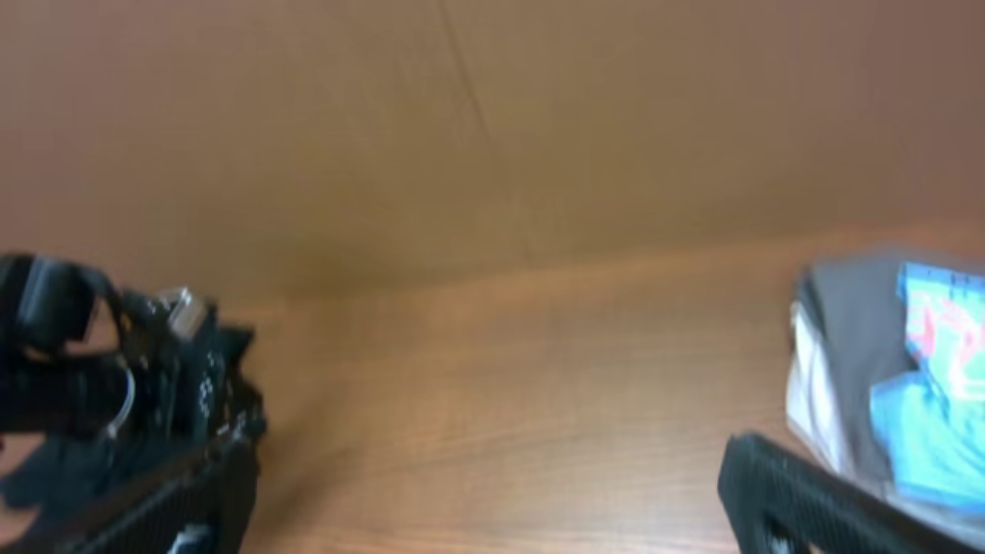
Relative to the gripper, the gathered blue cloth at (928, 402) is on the right.
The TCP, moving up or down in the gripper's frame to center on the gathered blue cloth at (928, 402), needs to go 17 cm down.
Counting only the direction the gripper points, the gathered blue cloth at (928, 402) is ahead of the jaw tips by 23 cm.
